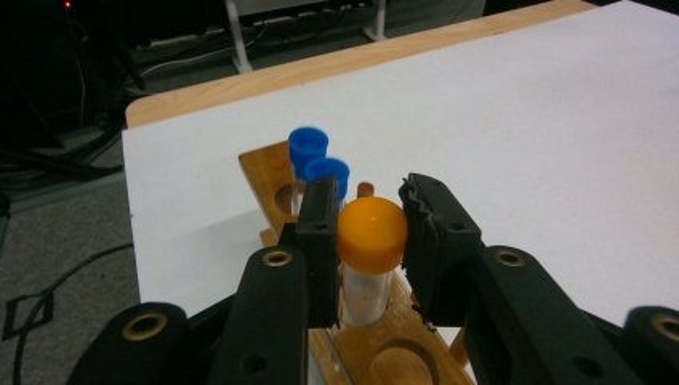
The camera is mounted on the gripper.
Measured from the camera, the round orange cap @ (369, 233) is 0.086 meters away.
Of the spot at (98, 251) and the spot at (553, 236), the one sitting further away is the spot at (98, 251).
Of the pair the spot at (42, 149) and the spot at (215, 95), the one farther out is the spot at (42, 149).
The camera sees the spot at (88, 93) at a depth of 1.234 meters.
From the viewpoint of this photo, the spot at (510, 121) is 0.359 meters away.
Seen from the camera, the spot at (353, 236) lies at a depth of 0.086 meters.
